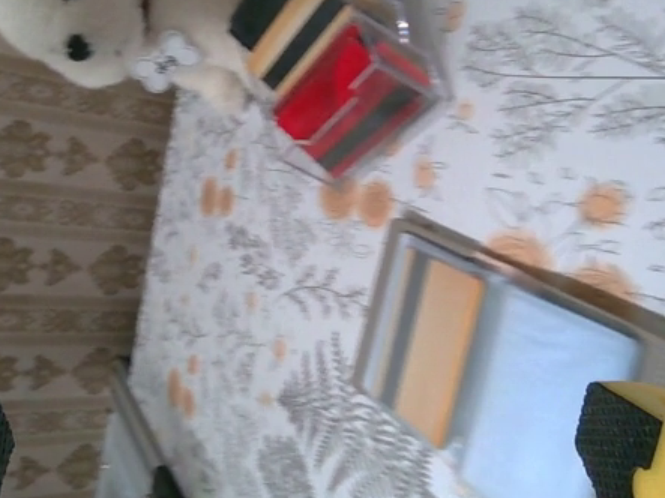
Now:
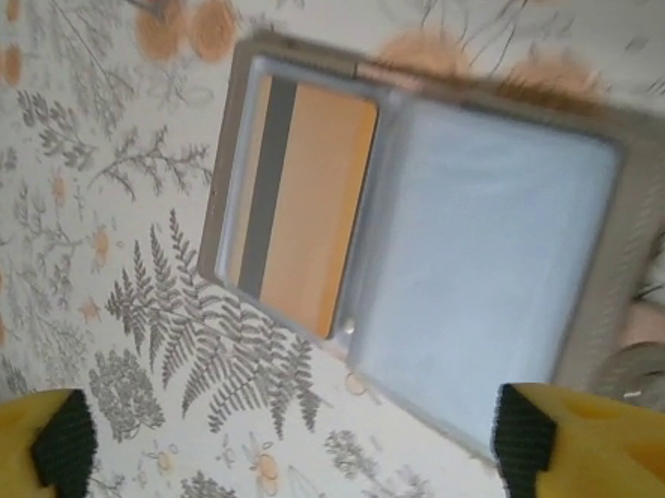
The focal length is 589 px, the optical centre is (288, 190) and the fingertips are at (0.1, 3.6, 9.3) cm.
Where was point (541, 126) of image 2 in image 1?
[590, 317]
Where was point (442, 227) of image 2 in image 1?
[523, 378]
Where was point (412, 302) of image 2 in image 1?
[502, 430]
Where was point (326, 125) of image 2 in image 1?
[448, 290]
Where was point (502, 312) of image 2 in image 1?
[563, 448]
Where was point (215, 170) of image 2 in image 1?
[369, 307]
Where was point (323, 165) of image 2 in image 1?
[445, 319]
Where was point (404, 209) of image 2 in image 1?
[498, 361]
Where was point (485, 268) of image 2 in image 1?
[552, 413]
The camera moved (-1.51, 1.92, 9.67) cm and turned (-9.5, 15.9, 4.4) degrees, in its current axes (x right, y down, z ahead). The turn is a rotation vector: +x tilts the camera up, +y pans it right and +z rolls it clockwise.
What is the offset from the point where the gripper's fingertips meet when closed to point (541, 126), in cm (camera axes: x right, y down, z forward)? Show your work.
Same point in image 1: (590, 317)
Lens distortion: small
Without the rotation = (590, 317) rotated by (9.5, -15.9, -4.4) degrees = (406, 195)
Shift in x = 406 - 541 = -135 px
Pixels from centre = 406 - 288 = 118 px
Depth = (focal length * move right - pixels from centre * move ahead) / shift = (589 * (-1.51) - 118 * 9.67) / (-135) = (-889.39 - 1141.06) / (-135) = -2030.45 / (-135) = 15.0 cm
Right of the camera = (x - centre x) * depth / focal length = (541 - 288) * 15.0 / 589 = 6.4 cm
Down from the camera = (y - centre y) * depth / focal length = (126 - 190) * 15.0 / 589 = -1.6 cm
Offset = (right, down, depth) - fingertips = (6.4, -1.6, 15.0) - (0.1, 3.6, 9.3) = (6.3, -5.2, 5.7) cm
Is that point where the fingertips would close? no
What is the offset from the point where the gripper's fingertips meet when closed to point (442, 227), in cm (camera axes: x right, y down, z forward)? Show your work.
Same point in image 1: (523, 378)
Lens distortion: small
Without the rotation = (523, 378) rotated by (9.5, -15.9, -4.4) degrees = (352, 255)
Shift in x = 352 - 442 = -90 px
Pixels from centre = 352 - 288 = 64 px
Depth = (focal length * move right - pixels from centre * move ahead) / shift = (589 * (-1.51) - 64 * 9.67) / (-90) = (-889.39 - 618.88) / (-90) = -1508.27 / (-90) = 16.8 cm
Right of the camera = (x - centre x) * depth / focal length = (442 - 288) * 16.8 / 589 = 4.4 cm
Down from the camera = (y - centre y) * depth / focal length = (227 - 190) * 16.8 / 589 = 1.1 cm
Offset = (right, down, depth) - fingertips = (4.4, 1.1, 16.8) - (0.1, 3.6, 9.3) = (4.3, -2.5, 7.5) cm
Is that point where the fingertips would close? no
